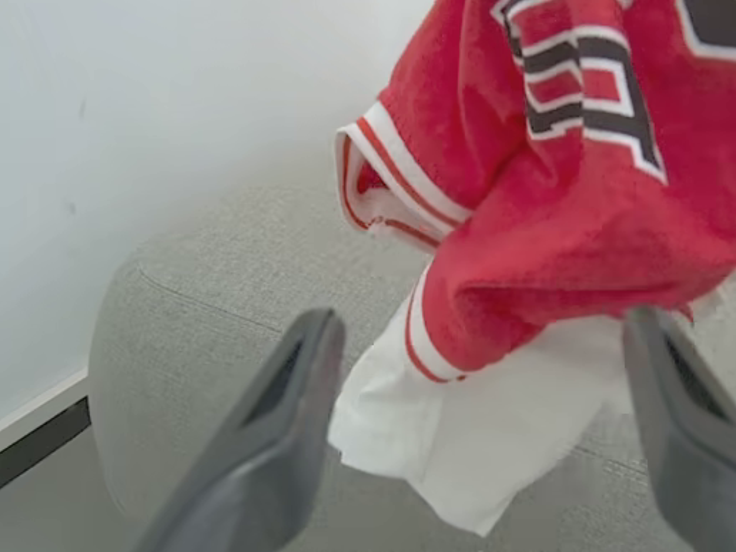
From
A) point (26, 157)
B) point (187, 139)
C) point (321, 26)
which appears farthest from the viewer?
point (321, 26)

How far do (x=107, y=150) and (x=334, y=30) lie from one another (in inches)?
15.08

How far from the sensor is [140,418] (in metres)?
0.51

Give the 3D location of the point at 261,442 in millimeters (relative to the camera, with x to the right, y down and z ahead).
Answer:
(-12, 19, 81)

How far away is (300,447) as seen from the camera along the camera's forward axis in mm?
84

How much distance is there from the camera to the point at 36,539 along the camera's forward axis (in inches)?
27.46

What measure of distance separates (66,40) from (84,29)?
0.89 inches

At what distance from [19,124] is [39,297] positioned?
0.564ft

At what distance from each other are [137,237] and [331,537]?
47.7 cm

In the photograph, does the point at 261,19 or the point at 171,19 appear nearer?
the point at 171,19

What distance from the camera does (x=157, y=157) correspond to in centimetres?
79.5

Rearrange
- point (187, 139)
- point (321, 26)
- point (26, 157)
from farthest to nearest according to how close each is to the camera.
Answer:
point (321, 26) → point (187, 139) → point (26, 157)

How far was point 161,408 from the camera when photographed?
19.30 inches

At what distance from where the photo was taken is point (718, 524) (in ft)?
0.23

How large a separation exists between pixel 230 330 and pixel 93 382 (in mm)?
146

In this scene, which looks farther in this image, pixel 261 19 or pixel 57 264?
pixel 261 19

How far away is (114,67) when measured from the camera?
0.72 meters

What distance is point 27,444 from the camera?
75.7cm

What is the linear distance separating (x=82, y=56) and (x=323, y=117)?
0.39 metres

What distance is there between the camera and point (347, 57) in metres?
1.02

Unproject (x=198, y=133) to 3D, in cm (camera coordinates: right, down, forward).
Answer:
(-19.1, -16.4, 83.3)

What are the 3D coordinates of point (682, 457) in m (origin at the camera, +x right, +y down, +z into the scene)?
(0.037, 0.021, 0.076)
